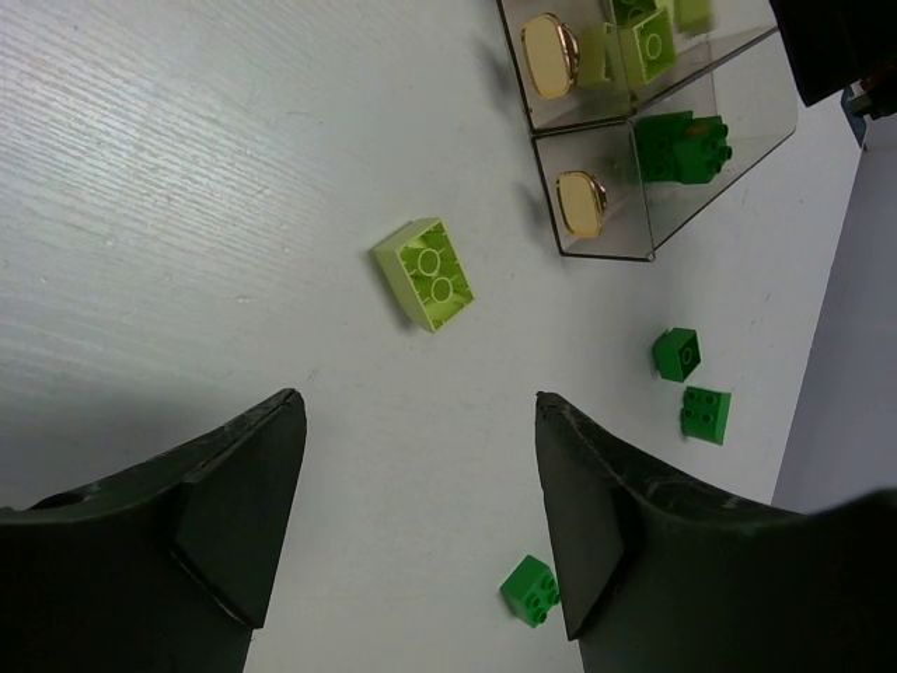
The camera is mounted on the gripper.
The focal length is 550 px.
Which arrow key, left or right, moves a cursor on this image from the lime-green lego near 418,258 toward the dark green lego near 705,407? right
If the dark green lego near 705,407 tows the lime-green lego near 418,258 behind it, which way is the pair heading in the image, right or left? right
